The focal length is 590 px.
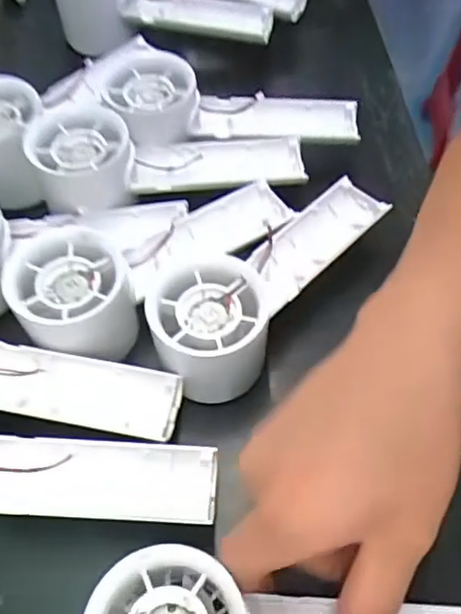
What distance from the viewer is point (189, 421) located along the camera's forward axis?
0.298m

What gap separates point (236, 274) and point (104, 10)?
0.267 metres

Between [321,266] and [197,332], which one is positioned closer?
[197,332]

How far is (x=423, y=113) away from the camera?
1.568m

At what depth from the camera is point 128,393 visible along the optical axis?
0.280 meters

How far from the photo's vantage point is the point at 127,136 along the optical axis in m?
0.345

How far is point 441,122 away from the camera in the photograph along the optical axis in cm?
162.1

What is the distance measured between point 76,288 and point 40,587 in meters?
0.138

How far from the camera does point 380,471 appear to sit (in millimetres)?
199

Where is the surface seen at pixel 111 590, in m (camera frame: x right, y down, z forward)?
(-0.043, 0.102, 0.209)

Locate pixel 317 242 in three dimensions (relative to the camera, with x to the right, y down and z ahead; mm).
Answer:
(48, -35, 330)

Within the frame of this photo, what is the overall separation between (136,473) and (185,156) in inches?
7.93

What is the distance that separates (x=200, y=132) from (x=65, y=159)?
8.7 centimetres

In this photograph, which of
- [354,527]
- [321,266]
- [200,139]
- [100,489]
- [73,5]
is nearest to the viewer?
[354,527]

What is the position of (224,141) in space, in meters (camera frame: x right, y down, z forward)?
(-0.004, -0.101, 0.370)

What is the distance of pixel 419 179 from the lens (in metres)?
0.443

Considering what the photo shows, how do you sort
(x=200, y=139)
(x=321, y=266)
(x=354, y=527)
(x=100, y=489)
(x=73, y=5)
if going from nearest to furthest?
(x=354, y=527) < (x=100, y=489) < (x=321, y=266) < (x=200, y=139) < (x=73, y=5)

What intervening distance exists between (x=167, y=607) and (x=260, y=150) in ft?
0.870

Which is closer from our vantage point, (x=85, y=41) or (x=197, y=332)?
(x=197, y=332)

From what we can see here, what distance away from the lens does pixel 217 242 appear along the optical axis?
34.7cm

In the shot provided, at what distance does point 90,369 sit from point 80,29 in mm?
298

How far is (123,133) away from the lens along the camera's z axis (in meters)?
0.346

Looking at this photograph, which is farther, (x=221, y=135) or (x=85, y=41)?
(x=85, y=41)
